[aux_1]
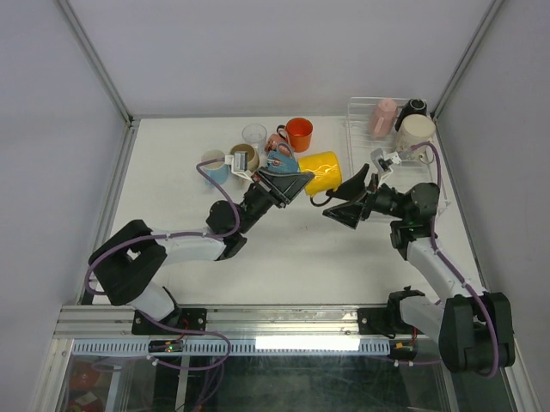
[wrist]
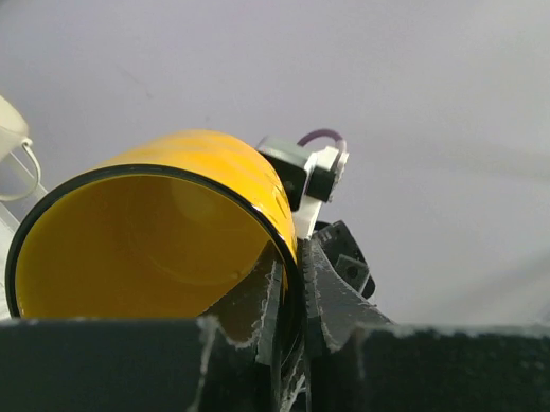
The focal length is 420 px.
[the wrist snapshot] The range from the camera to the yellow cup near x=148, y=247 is 18 cm.
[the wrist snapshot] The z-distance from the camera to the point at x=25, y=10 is 66 cm.
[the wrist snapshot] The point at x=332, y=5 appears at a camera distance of 65 cm.
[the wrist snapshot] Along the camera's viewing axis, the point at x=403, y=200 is 67 cm out.
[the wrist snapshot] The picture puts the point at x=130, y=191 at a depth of 17 cm.
